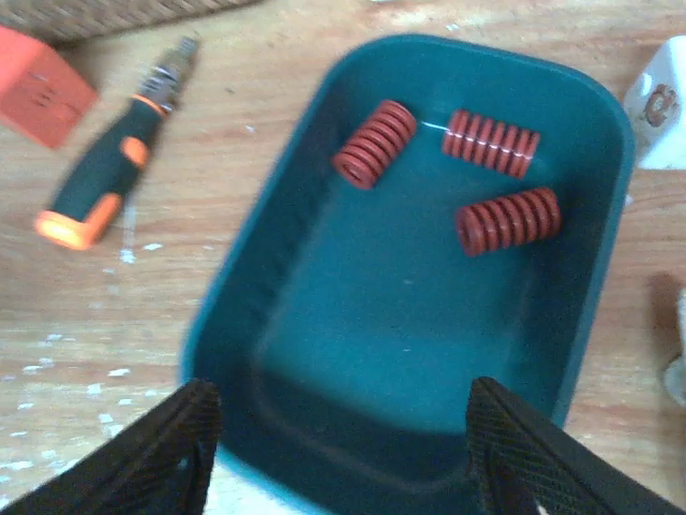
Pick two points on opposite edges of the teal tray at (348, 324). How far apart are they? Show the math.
Actual span ≈ 16.2 cm
Opposite edges: (238, 235), (588, 331)
Span in pixels = sqrt((588 - 238)^2 + (331 - 235)^2) = 363 px
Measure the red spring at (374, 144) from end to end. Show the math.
Actual span ≈ 5.8 cm
Opposite edges: (346, 179), (404, 108)
Span in pixels = sqrt((404 - 346)^2 + (179 - 108)^2) = 92 px
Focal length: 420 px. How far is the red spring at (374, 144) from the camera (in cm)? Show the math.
Depth = focal length * actual span / span in pixels = 420 * 5.8 / 92 = 26.5 cm
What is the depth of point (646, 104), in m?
0.242
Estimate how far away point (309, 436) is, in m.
0.229
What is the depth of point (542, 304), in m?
0.224
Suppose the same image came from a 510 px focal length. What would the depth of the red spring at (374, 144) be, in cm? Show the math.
Depth = focal length * actual span / span in pixels = 510 * 5.8 / 92 = 32.2 cm
